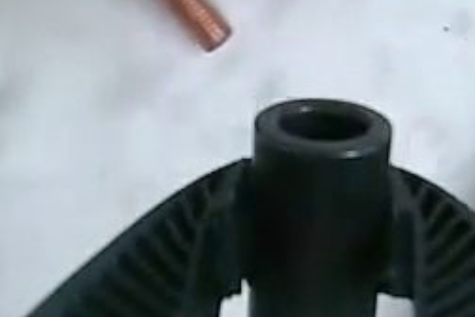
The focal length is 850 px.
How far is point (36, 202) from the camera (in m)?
0.20
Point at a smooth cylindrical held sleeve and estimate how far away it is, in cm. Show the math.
Position in the image: (321, 248)
Edge pixels: (251, 237), (392, 242)
Span in the image = sqrt((392 - 251)**2 + (242 - 237)**2) = 141 px
True span ~ 2.0 cm
Depth = focal length * true span / span in the image = 850 * 2.0 / 141 = 12.1 cm
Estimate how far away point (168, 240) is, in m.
0.11
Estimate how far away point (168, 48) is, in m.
0.21
